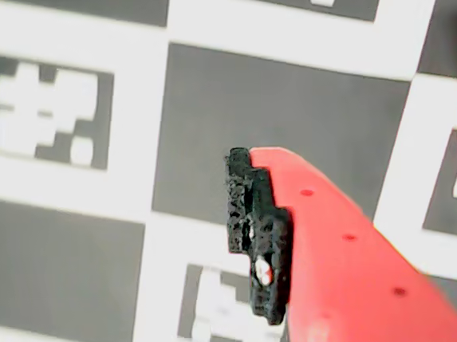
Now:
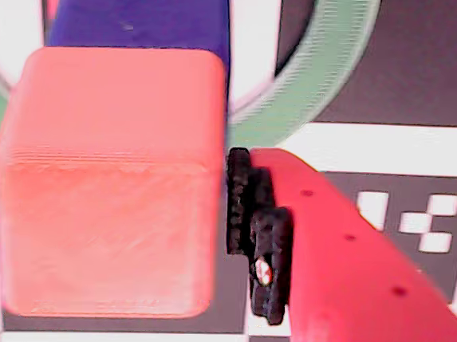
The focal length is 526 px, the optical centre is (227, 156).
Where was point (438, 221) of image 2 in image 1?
out of view
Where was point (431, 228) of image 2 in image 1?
out of view
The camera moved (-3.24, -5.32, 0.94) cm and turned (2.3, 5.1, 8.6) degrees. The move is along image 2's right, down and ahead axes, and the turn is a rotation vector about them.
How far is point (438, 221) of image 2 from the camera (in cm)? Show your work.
Match in image 1: out of view, so can't triangulate
Estimated depth ≈ 9.2 cm
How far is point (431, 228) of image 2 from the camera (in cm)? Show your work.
Match in image 1: out of view, so can't triangulate
Estimated depth ≈ 9.3 cm
